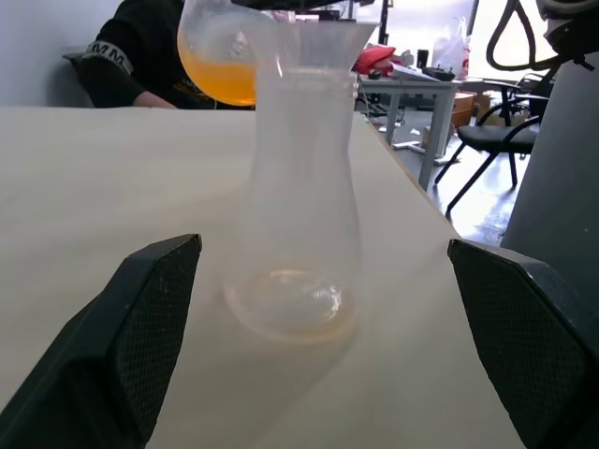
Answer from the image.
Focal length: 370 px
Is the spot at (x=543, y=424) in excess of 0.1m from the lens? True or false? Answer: False.
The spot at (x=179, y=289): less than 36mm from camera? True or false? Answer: False.
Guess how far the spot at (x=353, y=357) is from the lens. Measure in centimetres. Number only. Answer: 17.6
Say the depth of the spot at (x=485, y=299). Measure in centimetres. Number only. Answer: 8.3
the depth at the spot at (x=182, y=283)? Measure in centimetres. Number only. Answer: 8.7
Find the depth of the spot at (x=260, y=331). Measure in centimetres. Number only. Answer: 18.9
